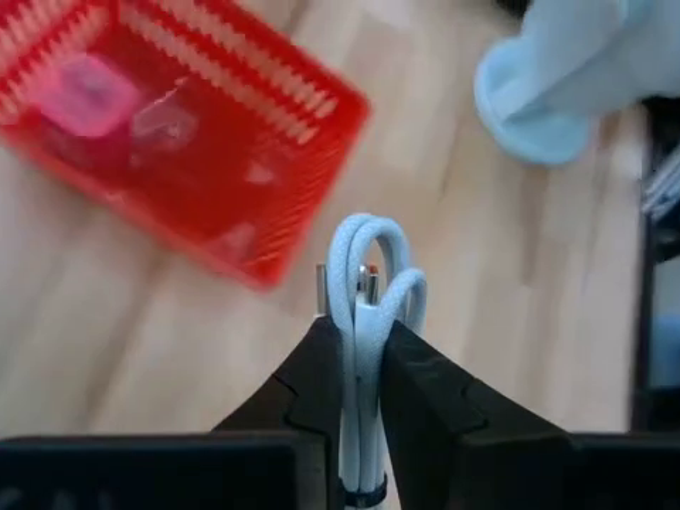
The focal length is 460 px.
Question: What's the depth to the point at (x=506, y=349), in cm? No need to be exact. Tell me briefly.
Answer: 30 cm, roughly.

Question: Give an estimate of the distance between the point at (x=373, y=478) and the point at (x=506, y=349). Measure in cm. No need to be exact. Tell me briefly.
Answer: That's roughly 22 cm.

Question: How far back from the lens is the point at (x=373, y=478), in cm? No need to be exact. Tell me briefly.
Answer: That's 11 cm.

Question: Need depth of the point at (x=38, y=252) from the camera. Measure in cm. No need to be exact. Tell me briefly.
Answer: It's 20 cm away.

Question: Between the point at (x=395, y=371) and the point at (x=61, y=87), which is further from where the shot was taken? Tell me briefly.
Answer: The point at (x=61, y=87) lies farther out.

